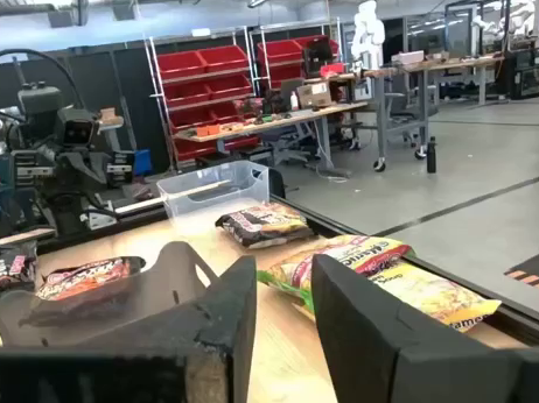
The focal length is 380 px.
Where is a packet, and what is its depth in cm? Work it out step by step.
Pixel: (265, 225)
Edge pixels: (231, 235), (303, 216)
Apparent span = sqrt((303 - 231)**2 + (235 - 216)**2) = 74 px
True span ~ 11.4 cm
Distance = focal length * true span / apparent span = 380 * 11.4 / 74 = 58.5 cm
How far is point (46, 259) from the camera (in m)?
0.674
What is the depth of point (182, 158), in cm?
395.1
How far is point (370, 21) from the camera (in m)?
3.415
